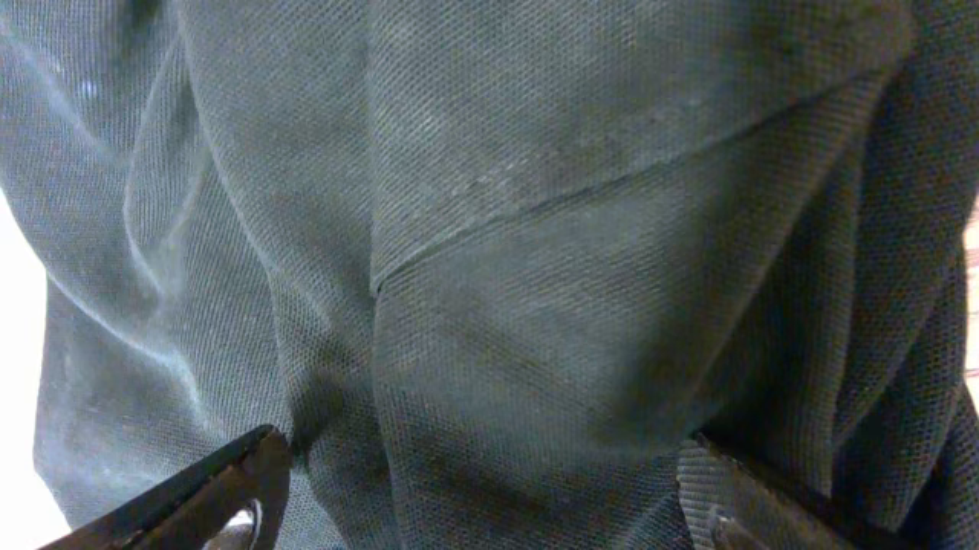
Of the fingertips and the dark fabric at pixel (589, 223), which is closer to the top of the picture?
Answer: The dark fabric at pixel (589, 223)
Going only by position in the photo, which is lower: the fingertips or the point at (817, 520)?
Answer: The point at (817, 520)
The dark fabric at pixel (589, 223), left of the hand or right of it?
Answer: Right
